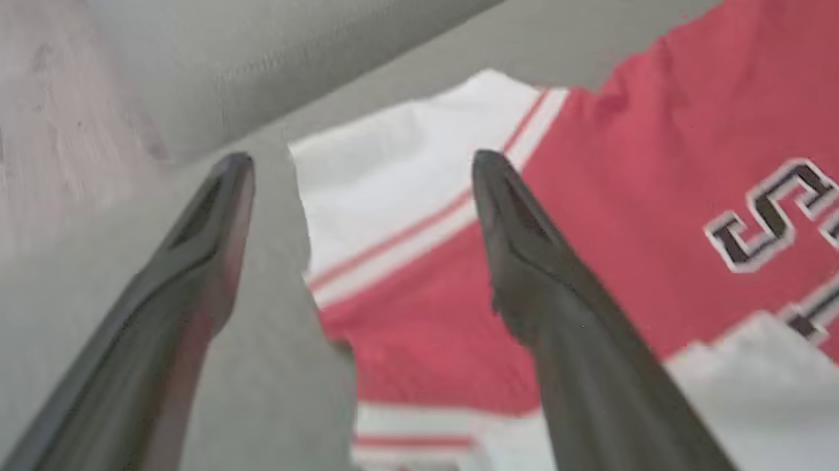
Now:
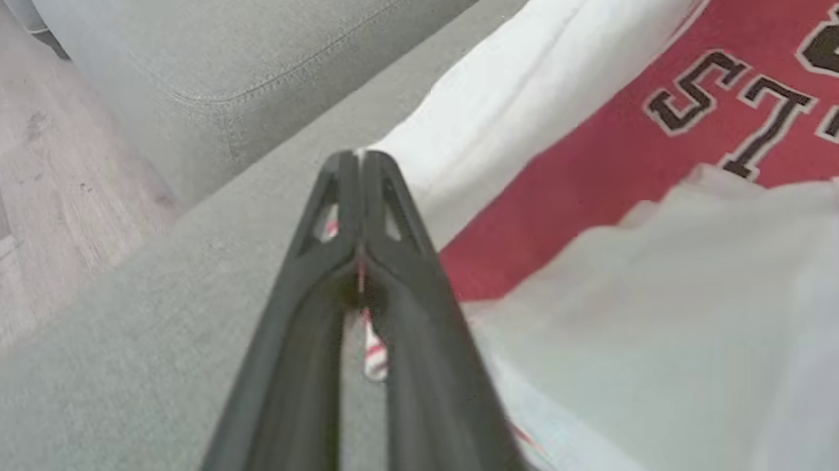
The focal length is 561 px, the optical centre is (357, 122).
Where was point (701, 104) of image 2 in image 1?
moved
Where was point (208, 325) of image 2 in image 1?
hidden
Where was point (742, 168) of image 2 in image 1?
moved
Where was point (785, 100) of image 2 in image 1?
moved
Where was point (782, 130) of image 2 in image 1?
moved
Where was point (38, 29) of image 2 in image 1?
out of view
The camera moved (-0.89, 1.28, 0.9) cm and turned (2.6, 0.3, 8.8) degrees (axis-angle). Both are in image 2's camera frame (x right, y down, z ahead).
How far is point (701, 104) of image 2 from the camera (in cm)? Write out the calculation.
In image 1: it moved, so can't triangulate
Estimated depth ≈ 23.1 cm
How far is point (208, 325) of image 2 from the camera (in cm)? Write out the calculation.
In image 1: hidden, so can't triangulate
Estimated depth ≈ 23.4 cm
